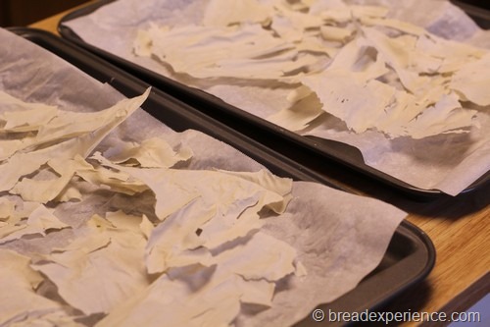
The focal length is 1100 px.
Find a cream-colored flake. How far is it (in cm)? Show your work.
Position in the image: (98, 267)
Edges: (53, 282), (143, 251)
Span in the image = sqrt((143 - 53)^2 + (282 - 251)^2) = 95 px
Real span: about 7.5 cm
Distance from the camera = focal length * real span / span in the image = 1100 * 7.5 / 95 = 86.8 cm
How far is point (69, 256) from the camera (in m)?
0.88
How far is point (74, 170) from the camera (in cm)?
100.7
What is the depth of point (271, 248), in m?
0.89
